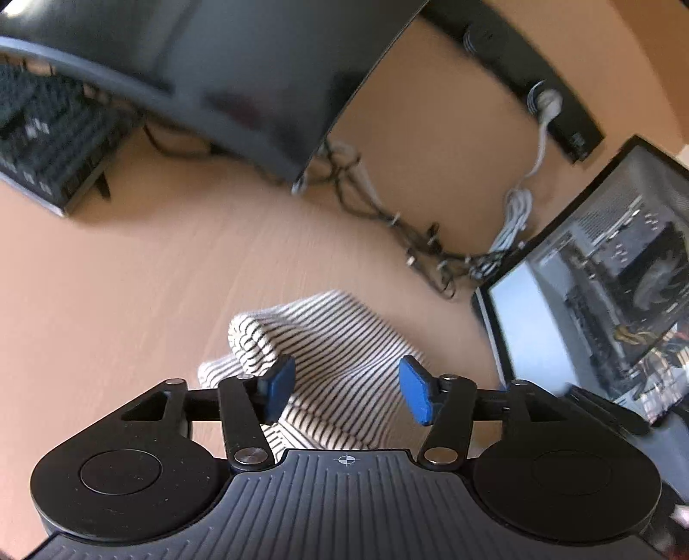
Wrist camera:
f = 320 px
Input: How far is the power strip at (x=538, y=86) to the curved monitor at (x=237, y=65)?
Output: 39 cm
Input: camera-to-power strip at (x=538, y=86) minus camera-to-wooden desk at (x=129, y=280)?
Output: 11 cm
Input: So is the surface at (x=357, y=113) further from the camera than 89 cm, would you say?
Output: nope
Input: For the curved monitor at (x=237, y=65) and the surface at (x=499, y=312), which is farther from the camera?
Output: the surface at (x=499, y=312)
Input: Say the depth of the surface at (x=541, y=518).
Output: 4 cm
Input: Depth reading at the surface at (x=452, y=274)?
Output: 52 cm
Input: i need the depth for the surface at (x=390, y=206)
Output: 51 cm
Input: Which is nearer to the camera, would you say: the surface at (x=170, y=352) or the surface at (x=234, y=443)?
Output: the surface at (x=234, y=443)
